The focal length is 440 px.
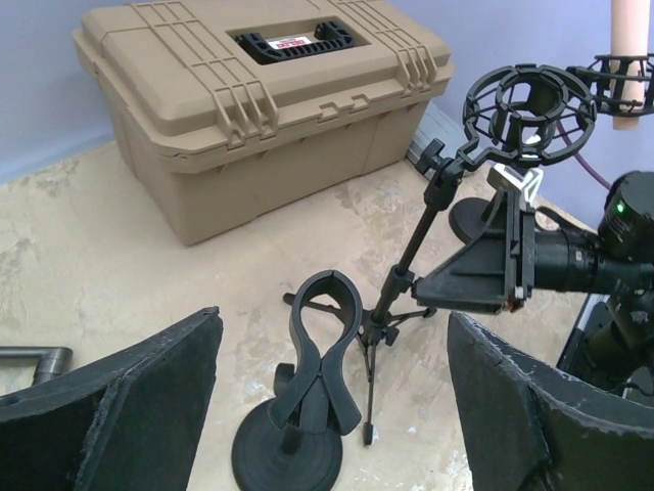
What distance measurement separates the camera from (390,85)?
22.29 inches

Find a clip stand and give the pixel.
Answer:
[320, 349]

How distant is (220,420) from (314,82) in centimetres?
37.7

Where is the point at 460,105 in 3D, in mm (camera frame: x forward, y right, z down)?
(831, 258, -269)

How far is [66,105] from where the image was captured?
63.6 cm

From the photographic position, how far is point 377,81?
0.560 m

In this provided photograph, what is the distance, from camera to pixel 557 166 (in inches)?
30.05

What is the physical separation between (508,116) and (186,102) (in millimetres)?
290

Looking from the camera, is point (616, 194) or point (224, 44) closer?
point (616, 194)

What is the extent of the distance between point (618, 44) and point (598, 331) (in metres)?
0.343

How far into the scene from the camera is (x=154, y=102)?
1.386ft

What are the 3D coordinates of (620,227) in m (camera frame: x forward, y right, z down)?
(0.345, 0.244, -0.015)

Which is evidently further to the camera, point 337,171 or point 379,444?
point 337,171

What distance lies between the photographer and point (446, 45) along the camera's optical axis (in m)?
0.611

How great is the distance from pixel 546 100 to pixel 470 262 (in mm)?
145

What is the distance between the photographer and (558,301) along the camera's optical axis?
0.629 m

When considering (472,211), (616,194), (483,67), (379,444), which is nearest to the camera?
(616,194)

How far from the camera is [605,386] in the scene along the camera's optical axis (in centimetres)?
52.4
